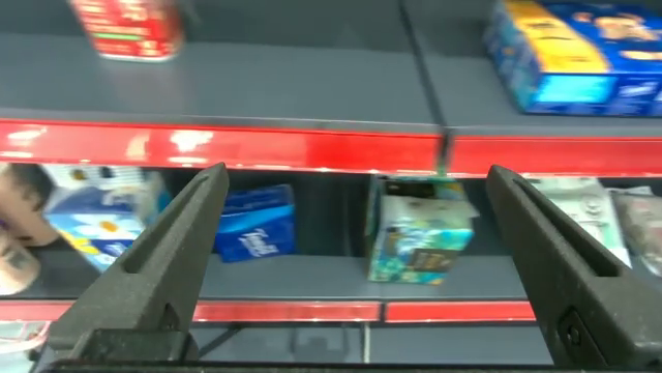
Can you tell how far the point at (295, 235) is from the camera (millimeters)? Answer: 696 mm
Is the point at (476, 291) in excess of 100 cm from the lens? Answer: No
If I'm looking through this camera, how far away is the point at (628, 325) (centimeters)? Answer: 6.6 cm
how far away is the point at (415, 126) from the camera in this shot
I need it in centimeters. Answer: 31.5 cm
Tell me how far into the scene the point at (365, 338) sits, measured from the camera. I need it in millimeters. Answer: 912 mm
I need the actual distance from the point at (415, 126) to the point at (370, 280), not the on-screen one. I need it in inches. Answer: 15.4 in
